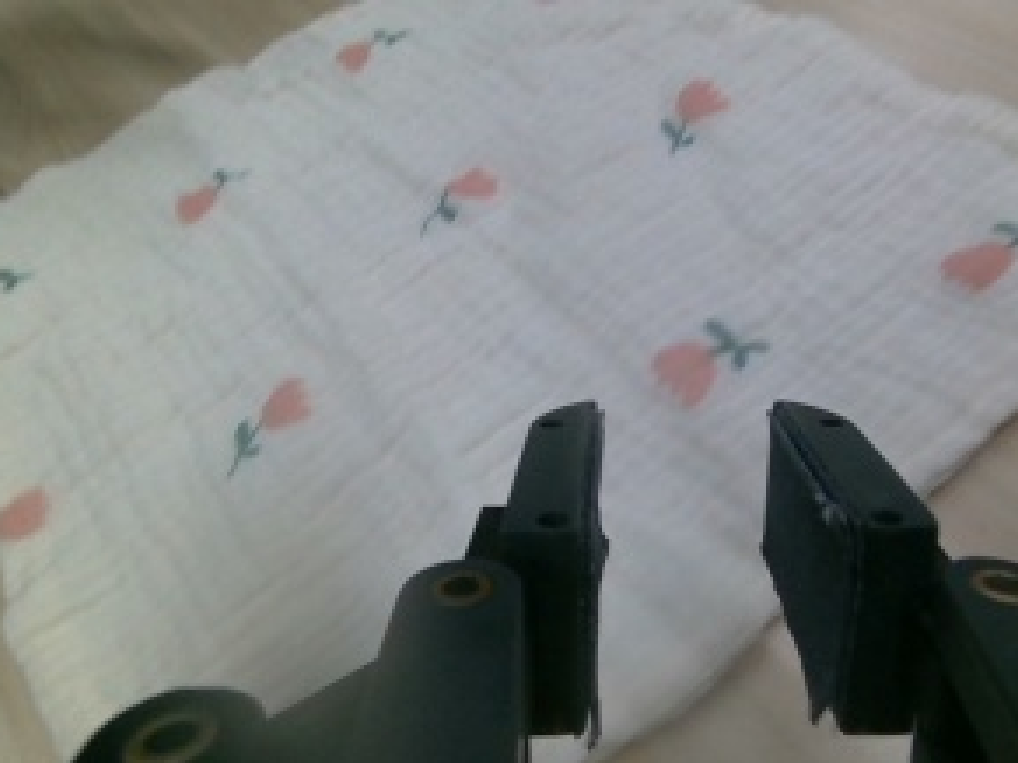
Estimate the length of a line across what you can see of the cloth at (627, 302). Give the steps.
Actual span ≈ 27.6 cm
Edges: (7, 612), (1009, 112)
Apparent span = √((1009 − 7)² + (612 − 112)²) = 1120 px
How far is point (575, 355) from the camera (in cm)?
18.3
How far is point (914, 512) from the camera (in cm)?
7.3
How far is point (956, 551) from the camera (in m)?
0.14
